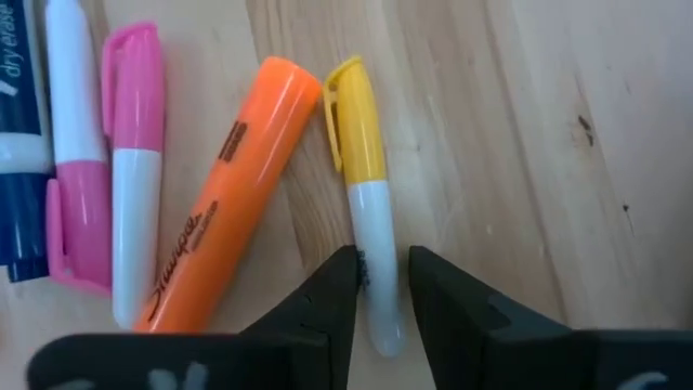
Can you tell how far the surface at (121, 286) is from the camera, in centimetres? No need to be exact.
9 centimetres.
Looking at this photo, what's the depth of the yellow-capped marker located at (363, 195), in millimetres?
87 millimetres.
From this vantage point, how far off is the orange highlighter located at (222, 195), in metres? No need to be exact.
0.08 metres.
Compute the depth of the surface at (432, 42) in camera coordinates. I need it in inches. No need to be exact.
4 inches.
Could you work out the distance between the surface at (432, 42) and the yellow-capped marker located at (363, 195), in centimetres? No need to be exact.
5 centimetres.
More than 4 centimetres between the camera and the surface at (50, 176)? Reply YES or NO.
YES.
